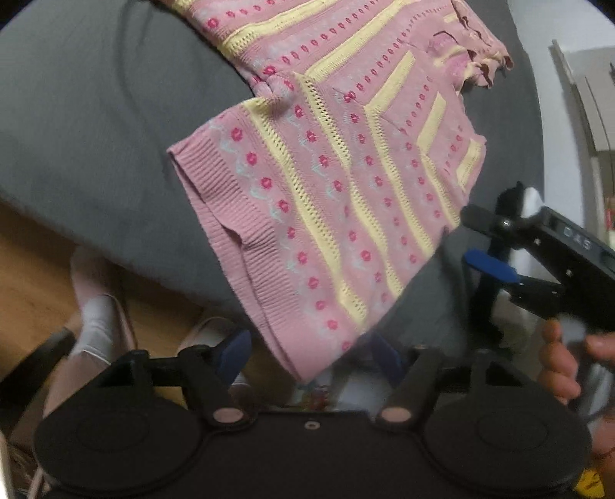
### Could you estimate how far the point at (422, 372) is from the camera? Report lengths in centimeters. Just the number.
7.9

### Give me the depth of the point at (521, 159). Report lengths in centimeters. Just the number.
35.8

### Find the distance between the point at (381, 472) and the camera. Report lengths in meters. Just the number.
0.042

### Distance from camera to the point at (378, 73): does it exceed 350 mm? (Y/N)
N.

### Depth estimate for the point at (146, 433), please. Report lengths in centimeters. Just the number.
4.6

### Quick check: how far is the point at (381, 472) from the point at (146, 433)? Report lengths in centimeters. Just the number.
4.9

